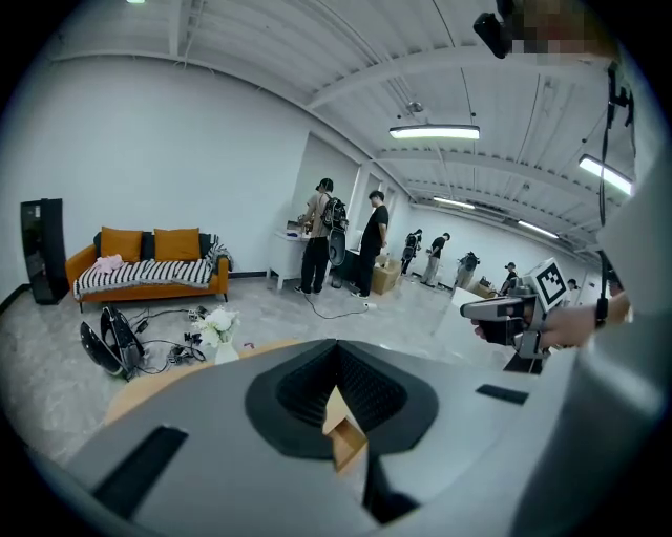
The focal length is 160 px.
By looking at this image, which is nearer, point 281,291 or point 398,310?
point 281,291

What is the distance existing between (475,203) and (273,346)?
18.088ft

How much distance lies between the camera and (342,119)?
213.1 cm

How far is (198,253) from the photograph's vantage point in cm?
150.9

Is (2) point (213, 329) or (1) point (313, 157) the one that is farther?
(1) point (313, 157)

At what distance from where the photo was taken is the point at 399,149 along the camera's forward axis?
105.42 inches

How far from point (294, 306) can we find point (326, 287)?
860mm

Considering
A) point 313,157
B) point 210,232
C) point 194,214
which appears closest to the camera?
point 194,214

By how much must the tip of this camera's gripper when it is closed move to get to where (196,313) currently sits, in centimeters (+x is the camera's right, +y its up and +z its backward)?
(-129.6, -40.5, -104.9)

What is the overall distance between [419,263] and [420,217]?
1.64m

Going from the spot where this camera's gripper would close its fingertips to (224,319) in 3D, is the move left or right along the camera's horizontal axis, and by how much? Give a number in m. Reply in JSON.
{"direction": "left", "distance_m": 0.365}

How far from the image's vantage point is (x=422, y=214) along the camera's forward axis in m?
5.01

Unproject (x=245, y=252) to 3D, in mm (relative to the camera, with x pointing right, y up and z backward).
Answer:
(-1317, 170, -2124)

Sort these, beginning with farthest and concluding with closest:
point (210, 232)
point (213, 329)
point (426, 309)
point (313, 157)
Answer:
point (426, 309) → point (313, 157) → point (210, 232) → point (213, 329)

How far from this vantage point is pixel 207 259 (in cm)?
155.4

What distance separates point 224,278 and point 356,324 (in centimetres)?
158.6

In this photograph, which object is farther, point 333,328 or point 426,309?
point 426,309

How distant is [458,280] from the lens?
393.5 centimetres

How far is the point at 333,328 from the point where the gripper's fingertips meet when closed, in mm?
1722

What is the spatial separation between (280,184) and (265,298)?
5.396 ft

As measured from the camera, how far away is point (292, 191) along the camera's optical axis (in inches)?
91.08

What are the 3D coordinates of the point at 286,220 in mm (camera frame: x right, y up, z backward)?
(-790, 691, -2422)

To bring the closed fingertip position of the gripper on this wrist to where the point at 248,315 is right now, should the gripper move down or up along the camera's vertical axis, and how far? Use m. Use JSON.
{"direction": "down", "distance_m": 0.490}

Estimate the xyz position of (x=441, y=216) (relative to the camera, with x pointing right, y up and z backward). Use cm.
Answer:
(358.0, 160.5, -466.6)

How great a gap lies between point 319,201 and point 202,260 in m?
1.56

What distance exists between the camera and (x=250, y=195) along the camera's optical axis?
189.4 cm

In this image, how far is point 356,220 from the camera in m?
3.69
